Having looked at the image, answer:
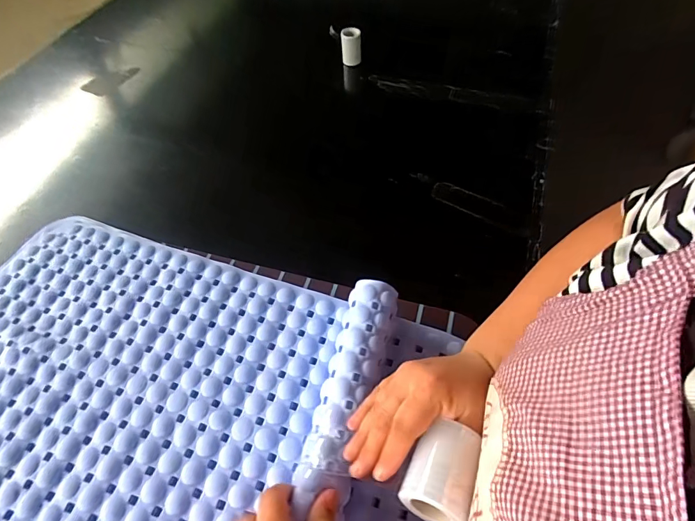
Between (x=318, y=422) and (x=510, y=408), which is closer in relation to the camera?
(x=510, y=408)

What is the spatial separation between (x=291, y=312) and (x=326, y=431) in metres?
0.171

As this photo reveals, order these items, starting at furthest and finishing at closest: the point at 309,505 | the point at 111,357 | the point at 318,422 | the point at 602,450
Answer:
1. the point at 111,357
2. the point at 318,422
3. the point at 309,505
4. the point at 602,450

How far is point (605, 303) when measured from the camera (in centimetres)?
25.3

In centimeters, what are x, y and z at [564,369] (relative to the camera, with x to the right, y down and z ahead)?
(13.3, 6.6, 24.7)

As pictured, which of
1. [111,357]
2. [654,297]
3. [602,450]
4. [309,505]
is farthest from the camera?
[111,357]

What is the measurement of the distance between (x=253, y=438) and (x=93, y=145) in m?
0.667

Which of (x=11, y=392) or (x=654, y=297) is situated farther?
(x=11, y=392)

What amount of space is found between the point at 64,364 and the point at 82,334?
1.59 inches

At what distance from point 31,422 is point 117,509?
153 millimetres

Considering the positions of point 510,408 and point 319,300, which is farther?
point 319,300

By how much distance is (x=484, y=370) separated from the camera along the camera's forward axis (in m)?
0.354

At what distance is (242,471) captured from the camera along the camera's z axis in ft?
1.357

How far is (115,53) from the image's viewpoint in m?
0.956

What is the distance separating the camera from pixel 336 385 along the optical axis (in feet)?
1.327

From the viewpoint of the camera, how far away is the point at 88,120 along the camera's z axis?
81.6cm

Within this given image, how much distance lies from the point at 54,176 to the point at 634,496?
0.902 metres

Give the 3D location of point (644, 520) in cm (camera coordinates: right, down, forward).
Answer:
(12.2, 10.7, 16.9)

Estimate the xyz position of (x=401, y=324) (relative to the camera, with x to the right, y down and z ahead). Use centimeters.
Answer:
(6.6, 7.8, 49.3)

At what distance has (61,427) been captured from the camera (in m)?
0.445

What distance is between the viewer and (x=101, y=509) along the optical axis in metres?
0.399

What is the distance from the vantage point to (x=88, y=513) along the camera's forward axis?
0.396 meters

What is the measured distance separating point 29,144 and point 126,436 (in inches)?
26.66
